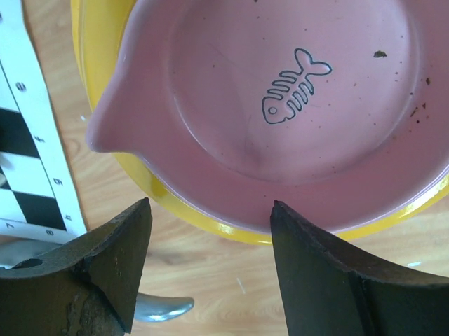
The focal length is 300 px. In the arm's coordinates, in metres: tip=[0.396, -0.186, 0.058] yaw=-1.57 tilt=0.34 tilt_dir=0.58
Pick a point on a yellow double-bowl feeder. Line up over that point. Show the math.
Yellow double-bowl feeder: pixel (99, 17)
Going straight down, the gripper lands at: (210, 206)
Gap right in the picture ≈ -0.047 m
Gap up in the picture ≈ 0.081 m
Picture right, in the arm's axes = (cos(yaw), sin(yaw)) = (cos(-1.57), sin(-1.57)) = (0.001, -1.000)
Picture up, in the arm's axes = (-sin(yaw), cos(yaw)) = (1.000, 0.001)
Move = gap right × picture right + gap up × picture up = -0.047 × (0.001, -1.000) + 0.081 × (1.000, 0.001) = (0.081, 0.047) m
Target = tip + move = (0.396, -0.186) + (0.081, 0.047) = (0.477, -0.139) m
Distance to move = √(0.081² + 0.047²) = 0.094 m
Lined up before the move (within 0.02 m)? 0.094 ≥ 0.02, so no
